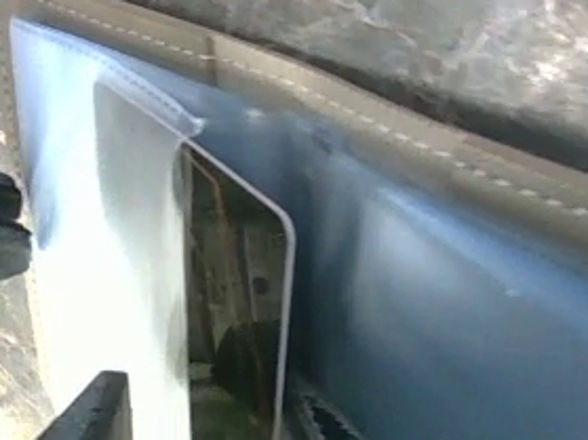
Find the distance between point (266,97) and the camera.
approximately 0.133 metres
Find the distance between point (64,140) and the camera.
approximately 0.169 metres
Find the distance between point (572,415) and the camera.
approximately 0.111 metres
Find the distance between point (473,215) and the camera.
approximately 0.116 metres
Find the distance between point (298,236) and the camera.
approximately 0.135 metres
Find the distance between point (578,121) and the camera.
approximately 0.103 metres
please estimate depth for point (437,201)
approximately 0.118 metres
